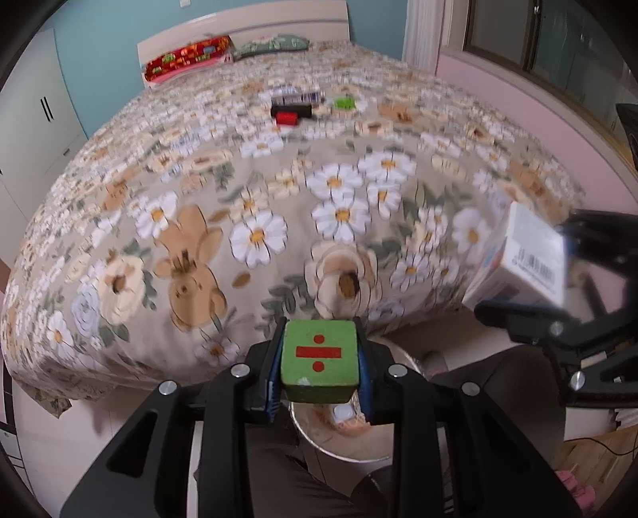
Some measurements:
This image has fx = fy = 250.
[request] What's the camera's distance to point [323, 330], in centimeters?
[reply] 9.7
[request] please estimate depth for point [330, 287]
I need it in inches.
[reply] 9.9
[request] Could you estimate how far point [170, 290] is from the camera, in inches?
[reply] 9.2
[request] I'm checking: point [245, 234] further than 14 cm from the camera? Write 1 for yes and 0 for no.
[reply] 1
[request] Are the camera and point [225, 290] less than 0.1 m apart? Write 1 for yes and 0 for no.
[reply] 0
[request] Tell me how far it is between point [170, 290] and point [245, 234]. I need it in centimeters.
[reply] 10.7
